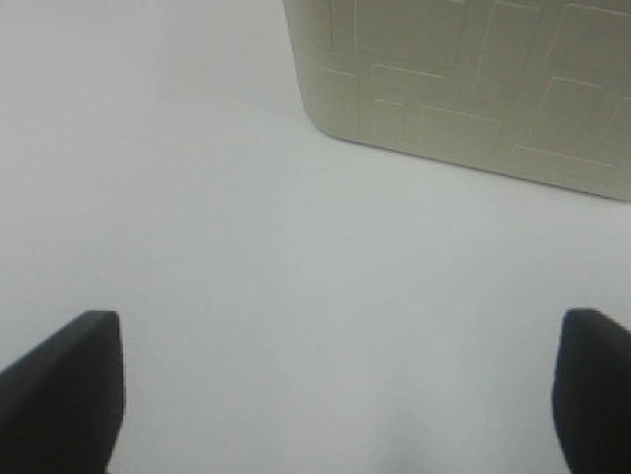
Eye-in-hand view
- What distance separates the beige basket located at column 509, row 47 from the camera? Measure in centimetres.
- Maybe 25.6 centimetres.
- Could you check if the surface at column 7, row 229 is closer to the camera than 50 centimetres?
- Yes.
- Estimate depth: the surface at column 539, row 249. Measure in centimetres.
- The surface at column 539, row 249 sits about 32.0 centimetres away.
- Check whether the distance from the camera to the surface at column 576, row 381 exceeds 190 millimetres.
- No.
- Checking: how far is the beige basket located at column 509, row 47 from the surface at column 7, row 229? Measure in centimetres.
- It's about 23.1 centimetres.
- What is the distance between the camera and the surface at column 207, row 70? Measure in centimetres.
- 37.1 centimetres or so.
